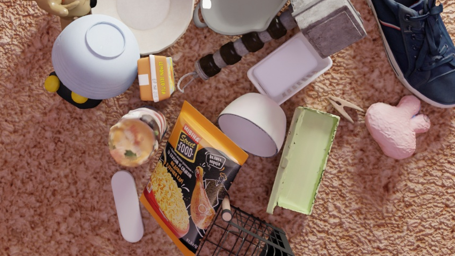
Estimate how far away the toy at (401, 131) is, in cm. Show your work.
Opposite edges: (378, 102), (406, 158)
True size ~ 10.7 cm
Size in pixels = sqrt((406 - 378)**2 + (158 - 102)**2) = 63 px
Focal length ~ 490 px
Distance from the camera = focal length * true size / size in pixels = 490 * 10.7 / 63 = 83.2 cm
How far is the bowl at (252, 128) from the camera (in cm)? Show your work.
Opposite edges: (226, 106), (279, 150)
True size ~ 11.8 cm
Size in pixels = sqrt((279 - 226)**2 + (150 - 106)**2) = 69 px
Distance from the camera = focal length * true size / size in pixels = 490 * 11.8 / 69 = 83.8 cm
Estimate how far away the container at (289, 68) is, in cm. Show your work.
Opposite edges: (259, 92), (315, 50)
True size ~ 12.3 cm
Size in pixels = sqrt((315 - 259)**2 + (92 - 50)**2) = 70 px
Distance from the camera = focal length * true size / size in pixels = 490 * 12.3 / 70 = 86.1 cm
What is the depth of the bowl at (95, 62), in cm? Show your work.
Opposite edges: (51, 56), (140, 56)
True size ~ 14.7 cm
Size in pixels = 140 - 51 = 89 px
Distance from the camera = focal length * true size / size in pixels = 490 * 14.7 / 89 = 80.9 cm
